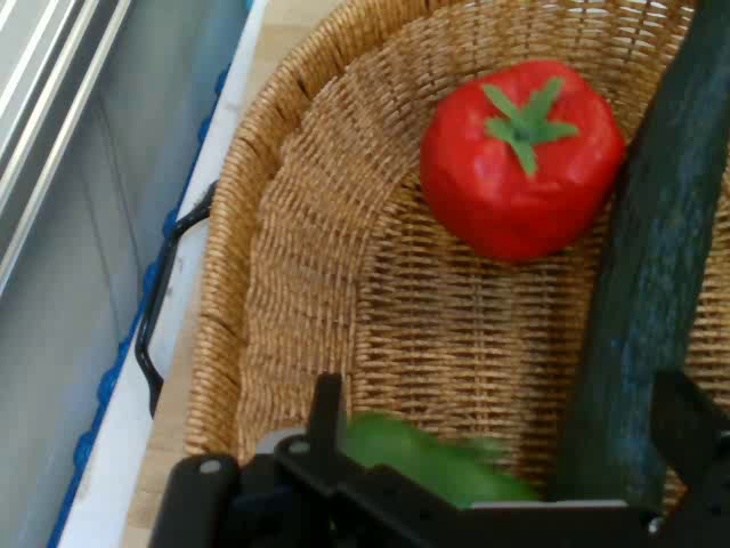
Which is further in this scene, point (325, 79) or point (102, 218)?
point (102, 218)

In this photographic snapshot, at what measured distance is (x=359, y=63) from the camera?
0.302 meters

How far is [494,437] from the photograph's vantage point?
0.920ft

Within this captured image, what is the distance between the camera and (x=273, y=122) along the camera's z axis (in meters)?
0.279

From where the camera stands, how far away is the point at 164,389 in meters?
0.321

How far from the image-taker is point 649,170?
0.798ft

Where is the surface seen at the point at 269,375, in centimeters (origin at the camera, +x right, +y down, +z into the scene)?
(-3.8, 4.0, 27.0)

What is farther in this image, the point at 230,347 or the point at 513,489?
the point at 230,347

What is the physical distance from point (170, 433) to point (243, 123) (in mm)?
141

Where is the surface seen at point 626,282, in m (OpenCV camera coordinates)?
(0.091, 0.003, 0.243)

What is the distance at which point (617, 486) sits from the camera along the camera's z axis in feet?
0.747

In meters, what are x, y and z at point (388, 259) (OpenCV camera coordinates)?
(0.010, -0.006, 0.315)

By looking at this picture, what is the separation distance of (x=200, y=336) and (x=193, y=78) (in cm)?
59.0

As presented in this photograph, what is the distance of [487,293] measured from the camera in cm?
30.4

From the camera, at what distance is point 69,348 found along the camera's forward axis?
1.983ft

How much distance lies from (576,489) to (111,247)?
531 millimetres

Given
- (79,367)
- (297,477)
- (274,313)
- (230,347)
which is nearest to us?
(297,477)

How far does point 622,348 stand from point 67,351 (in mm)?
504

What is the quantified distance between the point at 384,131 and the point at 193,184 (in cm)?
12.4

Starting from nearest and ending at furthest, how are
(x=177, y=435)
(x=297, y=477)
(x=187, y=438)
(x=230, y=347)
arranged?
1. (x=297, y=477)
2. (x=187, y=438)
3. (x=230, y=347)
4. (x=177, y=435)

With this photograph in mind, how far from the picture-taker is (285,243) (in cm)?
28.9

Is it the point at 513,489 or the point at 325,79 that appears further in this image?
the point at 325,79

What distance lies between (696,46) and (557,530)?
203mm
